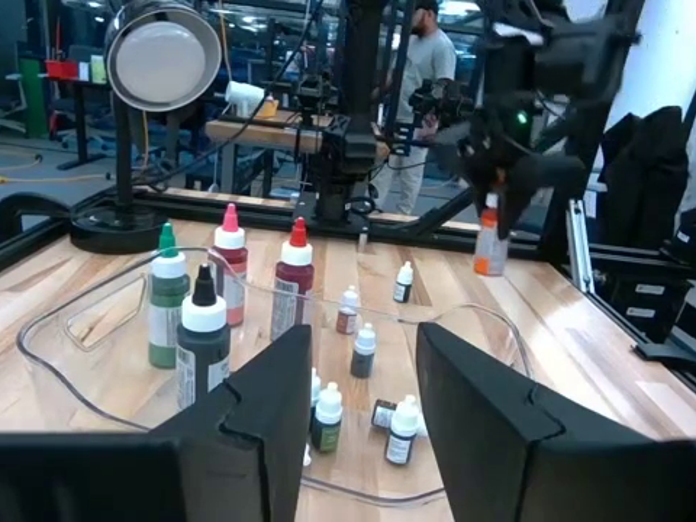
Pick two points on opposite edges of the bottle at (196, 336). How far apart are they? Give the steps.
Physical span ≈ 2.9 cm
Edges: (177, 336), (229, 336)
Span in pixels = 229 - 177 = 52 px
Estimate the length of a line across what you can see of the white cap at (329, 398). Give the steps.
Physical span ≈ 2.6 cm
Edges: (329, 383), (329, 422)
Span in pixels = 422 - 383 = 39 px
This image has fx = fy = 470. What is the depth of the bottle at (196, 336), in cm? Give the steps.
Distance from the camera = focal length × physical span / span in pixels = 470 × 2.9 / 52 = 26.2 cm
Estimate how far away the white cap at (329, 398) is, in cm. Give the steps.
Distance from the camera = focal length × physical span / span in pixels = 470 × 2.6 / 39 = 31.3 cm
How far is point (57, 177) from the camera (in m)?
3.637
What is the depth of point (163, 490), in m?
0.036
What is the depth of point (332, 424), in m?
0.317
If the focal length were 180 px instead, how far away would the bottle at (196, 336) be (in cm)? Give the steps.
Distance from the camera = focal length × physical span / span in pixels = 180 × 2.9 / 52 = 10.0 cm
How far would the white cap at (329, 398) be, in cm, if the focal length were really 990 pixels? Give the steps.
Distance from the camera = focal length × physical span / span in pixels = 990 × 2.6 / 39 = 66.0 cm
